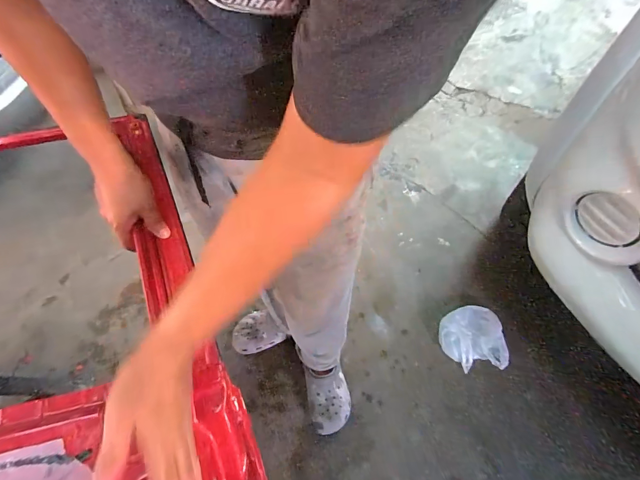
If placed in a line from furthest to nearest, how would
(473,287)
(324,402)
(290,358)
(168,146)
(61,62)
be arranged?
(473,287), (290,358), (324,402), (168,146), (61,62)

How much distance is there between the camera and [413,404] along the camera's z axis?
108.3 cm

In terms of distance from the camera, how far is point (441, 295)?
4.062ft

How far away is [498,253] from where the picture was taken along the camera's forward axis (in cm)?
127.9

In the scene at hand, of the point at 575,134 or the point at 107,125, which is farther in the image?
the point at 575,134

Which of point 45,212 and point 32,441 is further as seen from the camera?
point 45,212

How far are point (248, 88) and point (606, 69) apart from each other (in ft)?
2.394

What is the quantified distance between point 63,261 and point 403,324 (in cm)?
138.3

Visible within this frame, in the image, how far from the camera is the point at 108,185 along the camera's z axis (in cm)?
44.5

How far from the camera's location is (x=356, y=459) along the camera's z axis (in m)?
0.947

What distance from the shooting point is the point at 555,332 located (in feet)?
3.388

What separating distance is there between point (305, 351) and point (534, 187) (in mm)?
732

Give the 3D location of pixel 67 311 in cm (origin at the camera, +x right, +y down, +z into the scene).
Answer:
(-95.6, 27.2, 124.8)

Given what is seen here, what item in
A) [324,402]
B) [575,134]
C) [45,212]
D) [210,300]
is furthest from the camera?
[45,212]

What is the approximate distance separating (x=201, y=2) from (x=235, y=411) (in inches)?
17.89

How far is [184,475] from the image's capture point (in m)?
0.332

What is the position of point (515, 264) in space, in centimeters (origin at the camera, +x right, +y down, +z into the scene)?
(70.7, 8.7, 121.7)

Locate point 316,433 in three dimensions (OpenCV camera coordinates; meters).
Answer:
(-0.011, 0.559, 0.971)

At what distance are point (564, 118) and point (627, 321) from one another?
44.9cm

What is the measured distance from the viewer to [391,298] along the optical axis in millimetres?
1308

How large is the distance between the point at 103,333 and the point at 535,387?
4.878ft

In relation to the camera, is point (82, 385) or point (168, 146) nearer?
point (168, 146)

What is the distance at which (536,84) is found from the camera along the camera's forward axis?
209.5 cm
